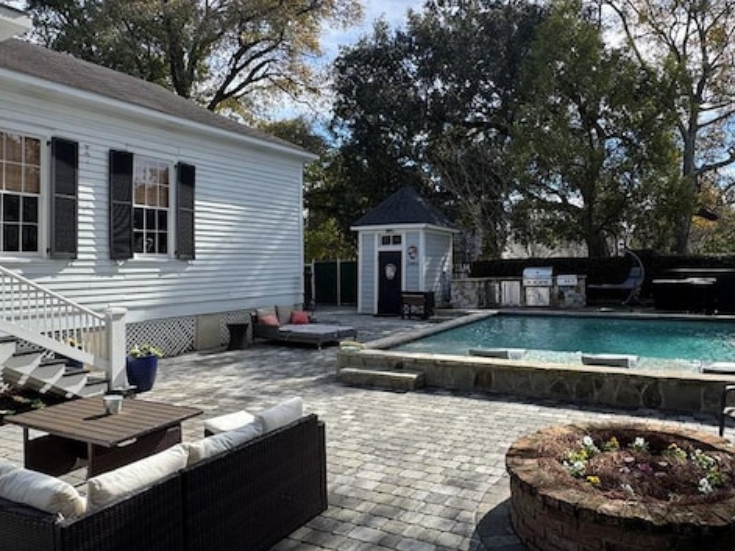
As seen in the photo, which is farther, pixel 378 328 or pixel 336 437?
pixel 378 328

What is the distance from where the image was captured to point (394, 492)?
12.9 feet

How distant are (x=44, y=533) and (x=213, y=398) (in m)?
4.71

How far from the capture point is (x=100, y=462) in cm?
418

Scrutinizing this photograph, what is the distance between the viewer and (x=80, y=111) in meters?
8.73

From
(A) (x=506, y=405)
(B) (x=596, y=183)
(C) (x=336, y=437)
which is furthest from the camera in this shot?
(B) (x=596, y=183)

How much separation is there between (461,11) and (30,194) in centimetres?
1828

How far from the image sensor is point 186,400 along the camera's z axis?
22.8 ft

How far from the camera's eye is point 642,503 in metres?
2.64

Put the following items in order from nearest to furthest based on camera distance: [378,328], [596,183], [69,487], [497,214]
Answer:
[69,487]
[378,328]
[596,183]
[497,214]

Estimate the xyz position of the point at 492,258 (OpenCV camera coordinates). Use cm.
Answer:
(498, -70, 2074)

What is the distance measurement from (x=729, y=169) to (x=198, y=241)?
23624mm

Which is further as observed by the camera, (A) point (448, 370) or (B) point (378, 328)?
(B) point (378, 328)

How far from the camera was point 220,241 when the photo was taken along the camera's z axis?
1126cm

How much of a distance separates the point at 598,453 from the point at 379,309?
13.1 meters

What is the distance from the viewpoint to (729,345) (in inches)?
376

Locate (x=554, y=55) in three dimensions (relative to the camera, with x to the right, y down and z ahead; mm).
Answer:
(6293, -7385, 17101)

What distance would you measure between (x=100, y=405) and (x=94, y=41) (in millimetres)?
18748

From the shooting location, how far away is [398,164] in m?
21.6

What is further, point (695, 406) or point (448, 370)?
point (448, 370)

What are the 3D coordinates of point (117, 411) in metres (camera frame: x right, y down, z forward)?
(-1.93, 1.05, 4.42)

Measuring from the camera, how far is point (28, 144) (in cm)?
820

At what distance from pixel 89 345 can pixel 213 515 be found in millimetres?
6070
